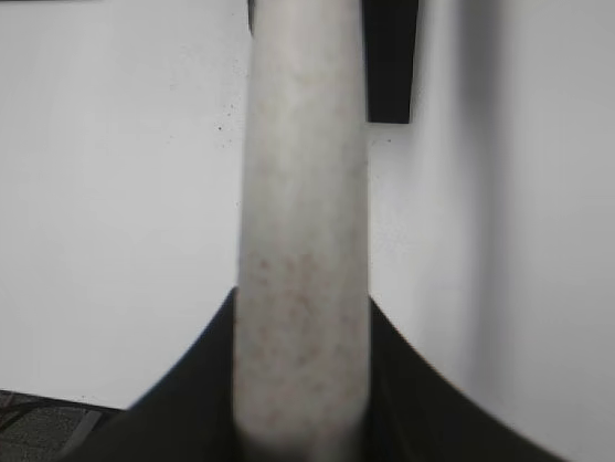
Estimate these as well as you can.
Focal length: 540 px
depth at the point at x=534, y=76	26 cm.
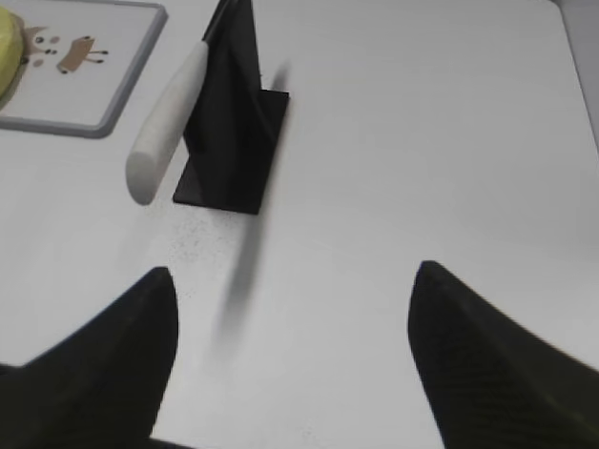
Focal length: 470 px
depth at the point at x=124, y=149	46 cm.
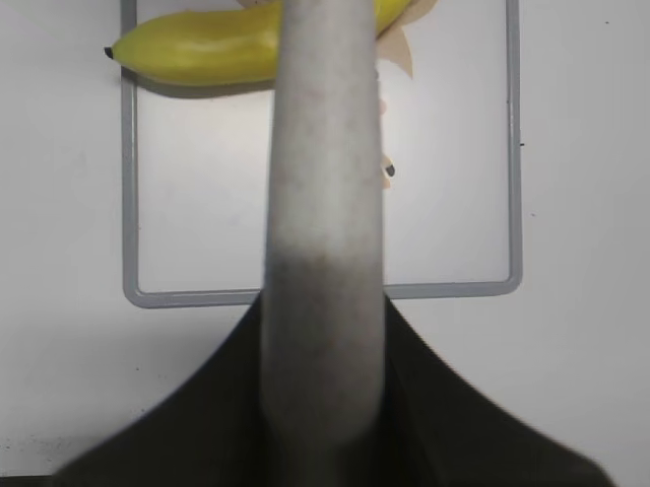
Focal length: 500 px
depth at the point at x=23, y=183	26 cm.
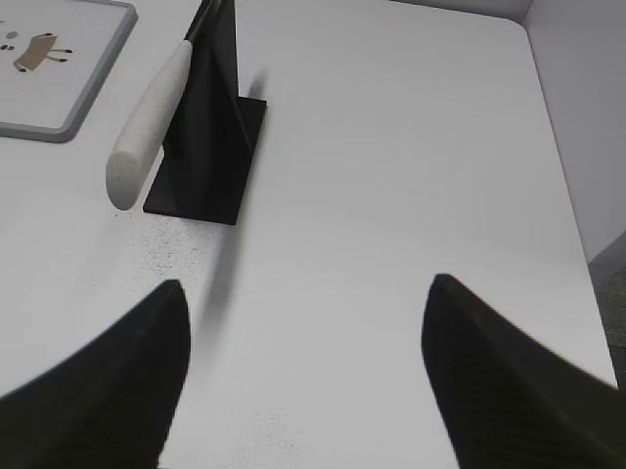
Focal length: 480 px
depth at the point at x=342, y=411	33 cm.
